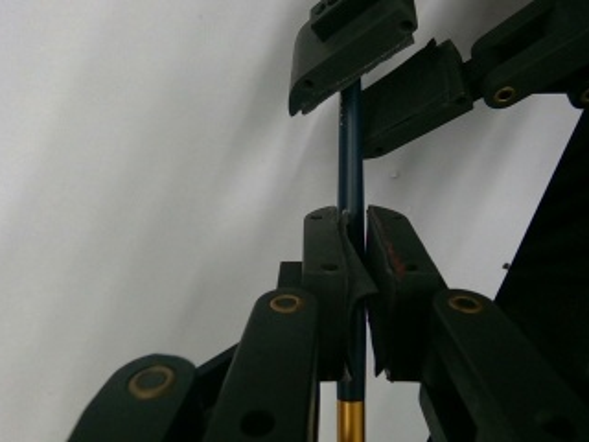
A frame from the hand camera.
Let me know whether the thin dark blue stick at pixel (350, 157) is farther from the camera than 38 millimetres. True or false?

true

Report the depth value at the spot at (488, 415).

Maybe 50 millimetres.

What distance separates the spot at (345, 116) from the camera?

The depth is 100 millimetres.

